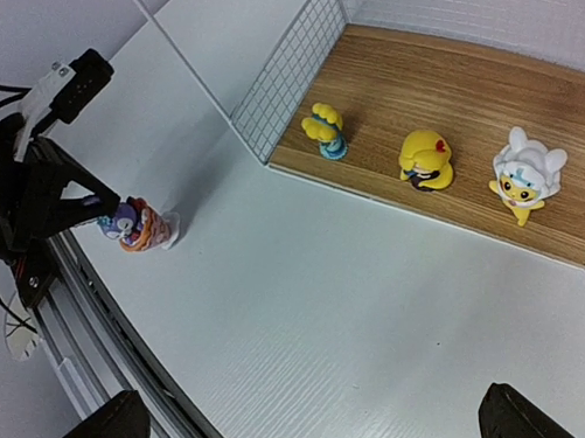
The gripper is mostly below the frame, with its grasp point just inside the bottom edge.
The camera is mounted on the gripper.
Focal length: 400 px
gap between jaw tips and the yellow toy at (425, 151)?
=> about 21.2 cm
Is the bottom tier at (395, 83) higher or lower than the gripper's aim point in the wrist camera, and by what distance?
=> up: 3.7 cm
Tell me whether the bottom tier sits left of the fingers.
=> no
